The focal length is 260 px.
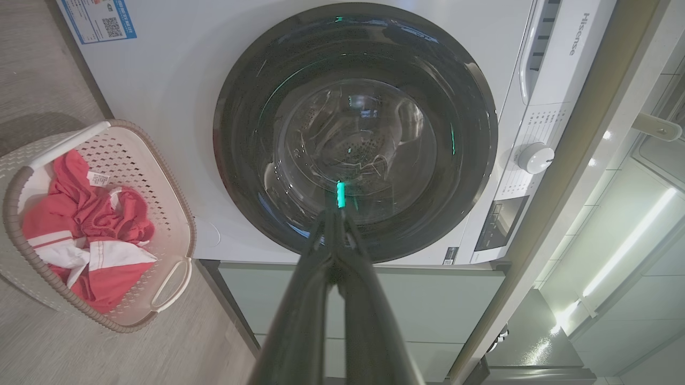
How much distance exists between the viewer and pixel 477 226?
1.884 ft

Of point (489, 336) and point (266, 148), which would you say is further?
point (489, 336)

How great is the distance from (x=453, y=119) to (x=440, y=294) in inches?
20.70

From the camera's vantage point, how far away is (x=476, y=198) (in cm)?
49.4

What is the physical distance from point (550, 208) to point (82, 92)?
0.911 m

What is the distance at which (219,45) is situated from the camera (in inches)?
15.74

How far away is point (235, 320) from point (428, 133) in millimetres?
991

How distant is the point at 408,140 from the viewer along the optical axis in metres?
0.483

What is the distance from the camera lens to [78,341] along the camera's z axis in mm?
438

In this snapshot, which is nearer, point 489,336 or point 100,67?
point 100,67

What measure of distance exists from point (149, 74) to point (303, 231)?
0.397 meters

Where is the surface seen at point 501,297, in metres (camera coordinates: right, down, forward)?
(0.451, 0.319, 0.731)

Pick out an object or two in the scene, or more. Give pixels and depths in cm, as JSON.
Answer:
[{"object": "door", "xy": [355, 134], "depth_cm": 49.1}]

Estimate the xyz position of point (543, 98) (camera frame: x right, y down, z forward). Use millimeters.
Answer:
(323, -137, 411)

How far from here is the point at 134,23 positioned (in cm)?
39.1

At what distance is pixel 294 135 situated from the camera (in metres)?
0.498

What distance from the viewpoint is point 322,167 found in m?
0.536

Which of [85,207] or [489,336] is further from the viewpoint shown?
[489,336]
